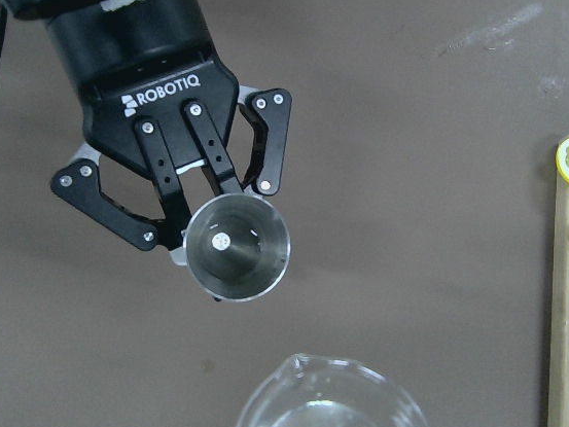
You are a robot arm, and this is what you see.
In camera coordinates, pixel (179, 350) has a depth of 0.378 m.
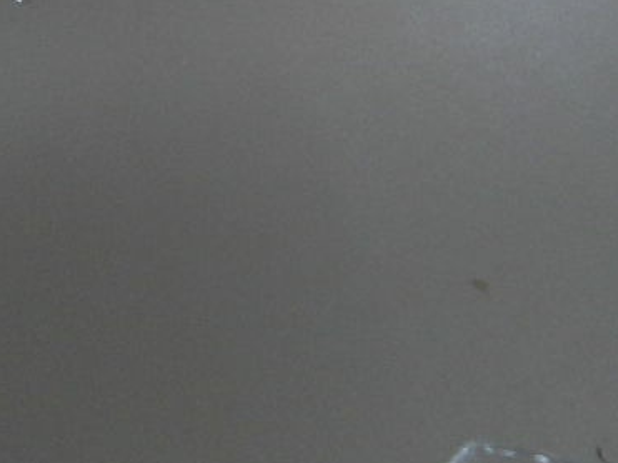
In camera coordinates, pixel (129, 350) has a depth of 0.230 m.
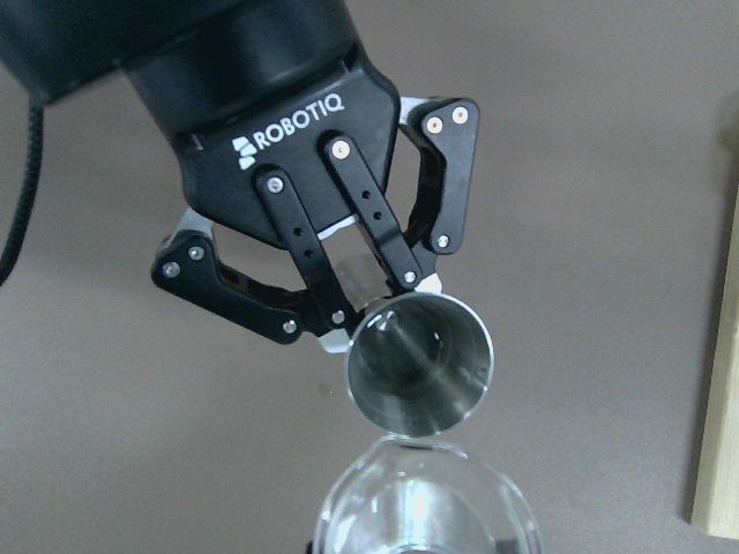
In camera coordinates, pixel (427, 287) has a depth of 0.213 m.
